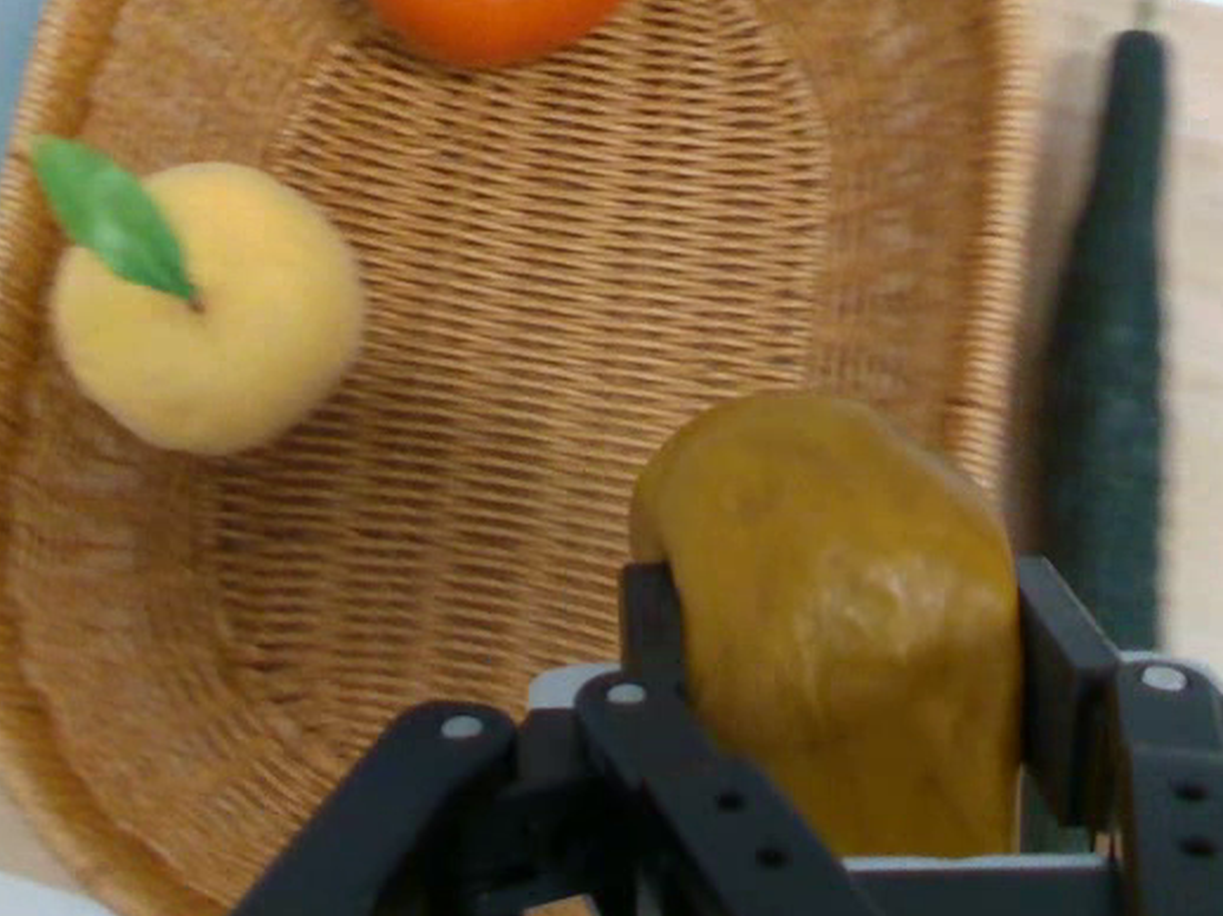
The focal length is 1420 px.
the fruit at x=844, y=570 distance from viewpoint - 7 inches.
Euclidean the fruit at x=844, y=570–the green leaf at x=102, y=204 - 10 inches.
the green leaf at x=102, y=204 observed depth - 14 inches.
